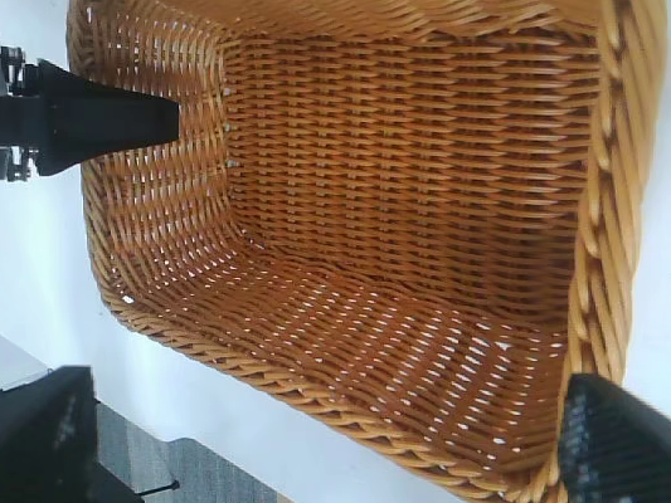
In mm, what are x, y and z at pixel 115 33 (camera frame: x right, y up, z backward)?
(-112, 112, -330)

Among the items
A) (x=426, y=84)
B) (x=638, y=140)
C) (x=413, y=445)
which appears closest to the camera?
(x=638, y=140)

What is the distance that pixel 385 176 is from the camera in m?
0.315

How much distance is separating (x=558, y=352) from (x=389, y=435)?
0.275 ft

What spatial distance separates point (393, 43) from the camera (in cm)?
29.9

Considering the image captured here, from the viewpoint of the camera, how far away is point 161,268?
37.1cm

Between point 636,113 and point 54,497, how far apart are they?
0.147 meters

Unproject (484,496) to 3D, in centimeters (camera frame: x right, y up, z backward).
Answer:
(4.6, -7.6, -20.3)

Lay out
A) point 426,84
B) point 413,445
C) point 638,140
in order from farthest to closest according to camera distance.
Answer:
point 426,84, point 413,445, point 638,140

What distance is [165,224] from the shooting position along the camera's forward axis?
374 mm

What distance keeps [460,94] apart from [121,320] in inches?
8.42

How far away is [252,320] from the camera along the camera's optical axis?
0.328 metres

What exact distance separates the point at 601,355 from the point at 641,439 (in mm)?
80

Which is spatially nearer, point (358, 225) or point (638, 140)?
point (638, 140)

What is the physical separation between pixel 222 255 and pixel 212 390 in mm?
119

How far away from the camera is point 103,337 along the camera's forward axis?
537 millimetres

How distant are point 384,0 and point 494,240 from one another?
0.365 feet

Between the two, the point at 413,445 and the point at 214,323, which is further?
the point at 214,323

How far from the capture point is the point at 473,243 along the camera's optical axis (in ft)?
0.956

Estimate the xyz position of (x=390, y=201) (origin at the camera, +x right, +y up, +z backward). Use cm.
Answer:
(2.7, 2.5, -31.8)

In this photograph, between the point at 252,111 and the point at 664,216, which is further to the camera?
the point at 252,111

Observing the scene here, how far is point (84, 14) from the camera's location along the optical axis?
32.0 centimetres

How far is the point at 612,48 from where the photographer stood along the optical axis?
15.5 cm
